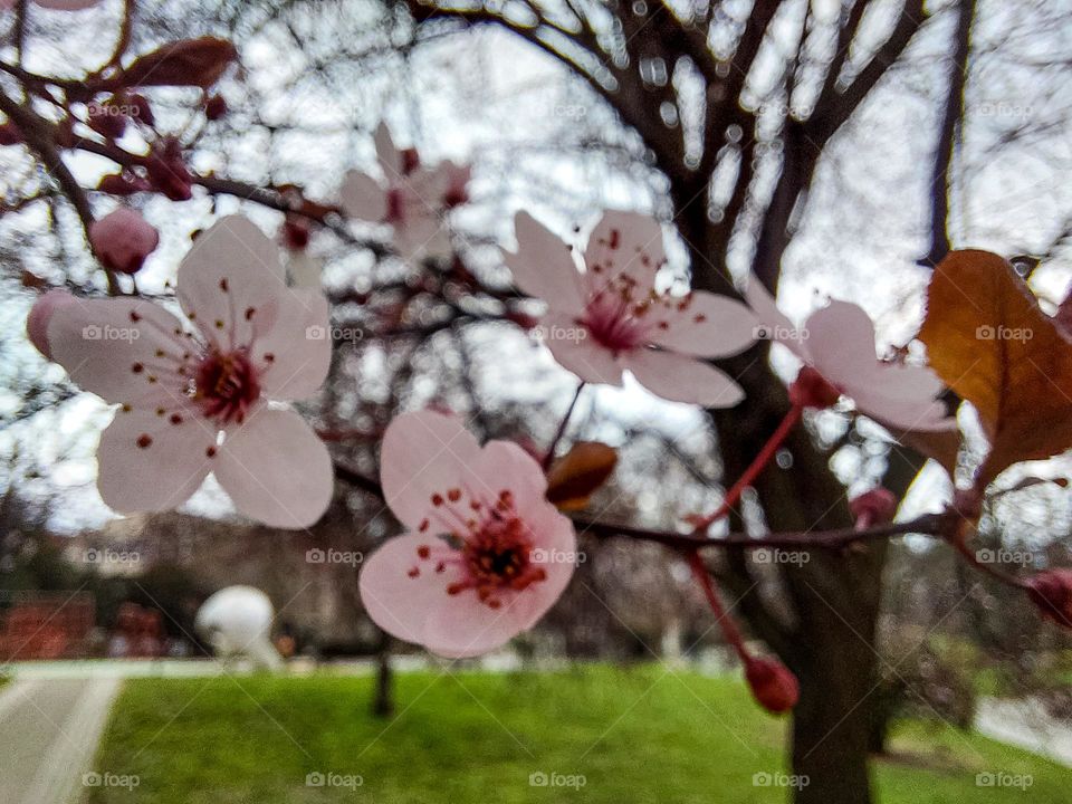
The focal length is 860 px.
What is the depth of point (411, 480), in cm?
6.4
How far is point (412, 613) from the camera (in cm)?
6.2
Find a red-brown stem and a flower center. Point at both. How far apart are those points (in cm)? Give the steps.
Red-brown stem: pixel (754, 468), depth ≈ 7.2 cm
Flower center: pixel (481, 546), depth ≈ 6.7 cm
Offset across the image ≈ 2.3 cm
Depth offset = 7.2 - 6.7 = 0.5 cm
Distance = √(offset across the image² + depth offset²) = √(2.3² + 0.5²) = 2.4 cm
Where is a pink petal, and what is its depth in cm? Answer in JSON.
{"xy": [516, 608], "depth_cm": 6.3}
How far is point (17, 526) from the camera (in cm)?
10.5
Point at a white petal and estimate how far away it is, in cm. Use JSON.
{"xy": [120, 350], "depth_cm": 6.2}
